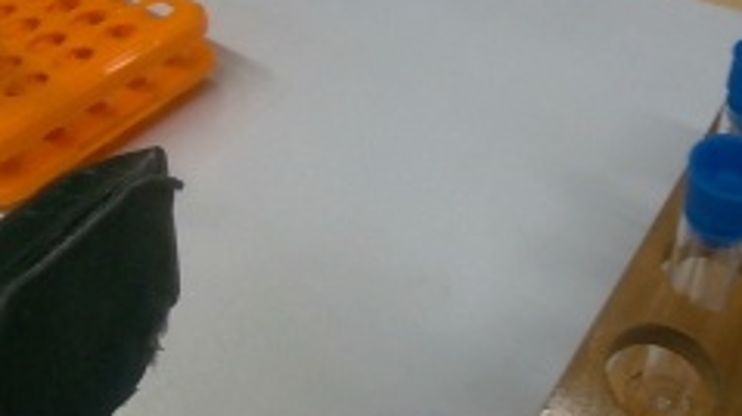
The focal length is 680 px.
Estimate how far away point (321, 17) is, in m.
0.397
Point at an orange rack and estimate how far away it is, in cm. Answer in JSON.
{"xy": [79, 48], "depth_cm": 30.1}
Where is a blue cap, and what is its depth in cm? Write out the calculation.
Position in the image: (734, 175)
Edges: (723, 243), (740, 139)
Size in the image = sqrt((740 - 723)**2 + (243 - 139)**2) = 105 px
Actual size ~ 2.0 cm
Distance from the camera = focal length * actual size / size in the image = 680 * 2.0 / 105 = 13.0 cm
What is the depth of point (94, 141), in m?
0.301
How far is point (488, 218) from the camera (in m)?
0.278
